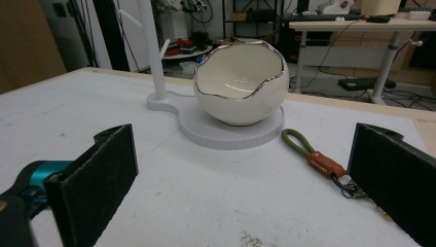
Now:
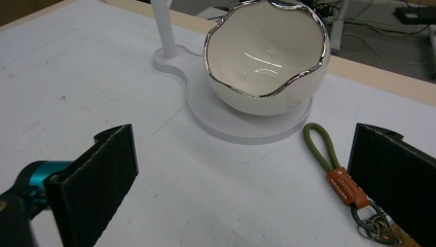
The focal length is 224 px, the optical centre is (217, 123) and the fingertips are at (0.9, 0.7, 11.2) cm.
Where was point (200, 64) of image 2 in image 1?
[188, 100]
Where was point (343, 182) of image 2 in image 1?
[321, 160]
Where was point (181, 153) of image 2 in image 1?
[178, 161]
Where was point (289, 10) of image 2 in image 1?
[252, 45]
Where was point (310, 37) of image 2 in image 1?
[270, 64]
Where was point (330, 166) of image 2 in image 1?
[308, 153]
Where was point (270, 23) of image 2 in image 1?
[241, 58]
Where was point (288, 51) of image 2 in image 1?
[257, 79]
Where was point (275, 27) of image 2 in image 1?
[244, 61]
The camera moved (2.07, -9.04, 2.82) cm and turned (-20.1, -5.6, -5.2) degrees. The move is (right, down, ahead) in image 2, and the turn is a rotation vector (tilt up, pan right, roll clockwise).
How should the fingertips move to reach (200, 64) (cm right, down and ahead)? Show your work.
Same point in image 1: (188, 100)
Lens distortion: small
Corrected for the turn = (188, 100) rotated by (20.1, 5.6, 5.2) degrees = (215, 13)
Parallax in y = 13 - 64 = -51 px
Pixels from centre = 13 - 123 = -110 px
Depth = (focal length * move down - pixels from centre * move ahead) / parallax = (224 * (-9.04) - (-110) * 2.82) / (-51) = (-2024.96 - (-310.2)) / (-51) = -1714.76 / (-51) = 33.6 cm
Right of the camera: about -2.7 cm
Down from the camera: about -8.8 cm
From the fingertips = (right, down, depth) - fingertips = (-2.7, -8.8, 33.6) - (0.9, 0.7, 11.2) = (-3.6, -9.5, 22.4) cm
Would the fingertips close on that exact spot? no
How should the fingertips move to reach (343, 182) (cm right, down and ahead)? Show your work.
Same point in image 1: (321, 160)
Lens distortion: small
Corrected for the turn = (321, 160) rotated by (20.1, 5.6, 5.2) degrees = (348, 91)
Parallax in y = 91 - 182 = -91 px
Pixels from centre = 91 - 123 = -32 px
Depth = (focal length * move down - pixels from centre * move ahead) / parallax = (224 * (-9.04) - (-32) * 2.82) / (-91) = (-2024.96 - (-90.24)) / (-91) = -1934.72 / (-91) = 21.3 cm
Right of the camera = (x - centre x) * depth / focal length = (343 - 217) * 21.3 / 224 = 12.0 cm
Down from the camera = (y - centre y) * depth / focal length = (182 - 123) * 21.3 / 224 = 5.6 cm
From the fingertips = (right, down, depth) - fingertips = (12.0, 5.6, 21.3) - (0.9, 0.7, 11.2) = (11.1, 4.9, 10.1) cm
Would the fingertips close on that exact spot? no
